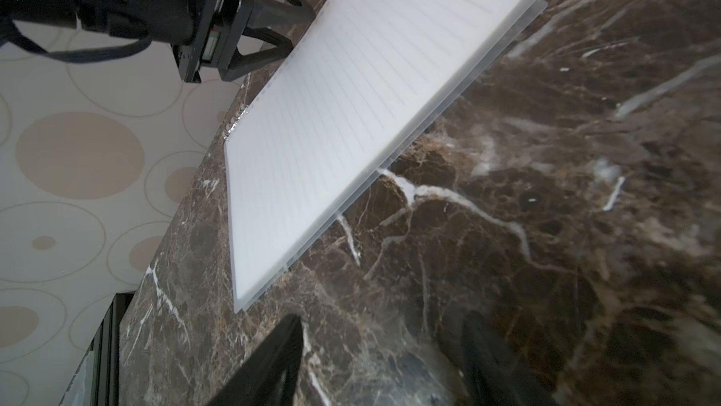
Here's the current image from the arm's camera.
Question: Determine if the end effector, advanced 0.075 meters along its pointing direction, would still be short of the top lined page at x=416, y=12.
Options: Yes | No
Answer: Yes

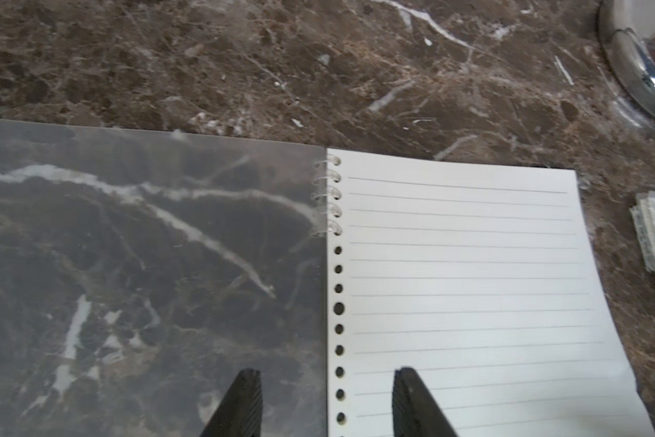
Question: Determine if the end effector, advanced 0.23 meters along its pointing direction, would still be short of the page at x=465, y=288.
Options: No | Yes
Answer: No

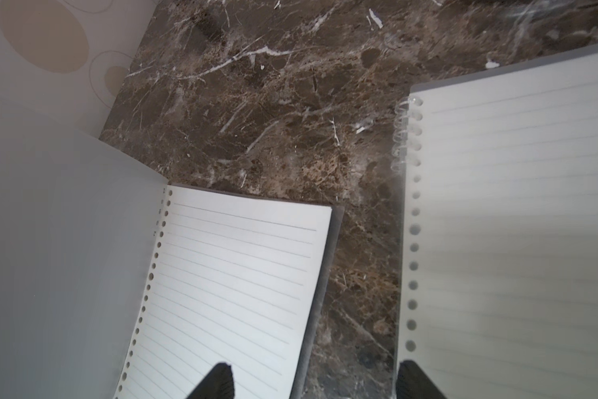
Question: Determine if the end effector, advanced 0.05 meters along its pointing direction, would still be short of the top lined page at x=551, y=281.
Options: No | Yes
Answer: No

